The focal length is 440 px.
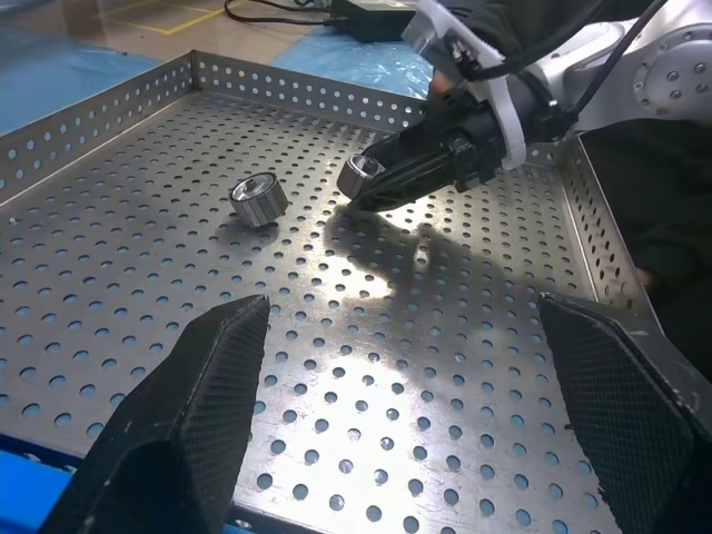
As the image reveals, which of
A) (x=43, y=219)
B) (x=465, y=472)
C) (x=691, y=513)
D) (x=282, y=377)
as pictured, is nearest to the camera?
(x=691, y=513)

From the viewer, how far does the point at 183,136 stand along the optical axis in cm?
40.1

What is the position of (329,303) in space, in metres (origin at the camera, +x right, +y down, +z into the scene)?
(-0.013, 0.019, 0.260)

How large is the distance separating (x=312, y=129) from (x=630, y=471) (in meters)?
0.42

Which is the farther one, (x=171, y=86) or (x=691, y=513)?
(x=171, y=86)

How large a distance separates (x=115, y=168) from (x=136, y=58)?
0.907 feet

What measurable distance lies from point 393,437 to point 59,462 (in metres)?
0.14

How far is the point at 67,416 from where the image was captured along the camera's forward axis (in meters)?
0.19

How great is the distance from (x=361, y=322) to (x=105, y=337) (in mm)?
133

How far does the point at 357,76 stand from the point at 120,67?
288 mm

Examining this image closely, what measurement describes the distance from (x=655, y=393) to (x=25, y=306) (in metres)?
0.27

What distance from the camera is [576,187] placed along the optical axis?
1.264 ft

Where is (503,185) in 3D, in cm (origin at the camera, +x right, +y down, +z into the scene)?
(13.9, -7.9, 40.2)

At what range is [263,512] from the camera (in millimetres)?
167

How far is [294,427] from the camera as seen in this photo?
196 mm

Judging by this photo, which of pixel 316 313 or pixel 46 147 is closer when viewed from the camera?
pixel 316 313

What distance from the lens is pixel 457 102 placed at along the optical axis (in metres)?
0.29

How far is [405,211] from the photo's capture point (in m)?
0.34

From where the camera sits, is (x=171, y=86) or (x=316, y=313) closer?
(x=316, y=313)

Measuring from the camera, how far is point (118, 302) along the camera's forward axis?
0.24m

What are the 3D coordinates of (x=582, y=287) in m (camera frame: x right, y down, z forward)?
(0.158, 0.012, 0.298)

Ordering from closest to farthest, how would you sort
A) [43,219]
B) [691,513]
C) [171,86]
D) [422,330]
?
[691,513]
[422,330]
[43,219]
[171,86]

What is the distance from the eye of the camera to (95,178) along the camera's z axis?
1.085 ft
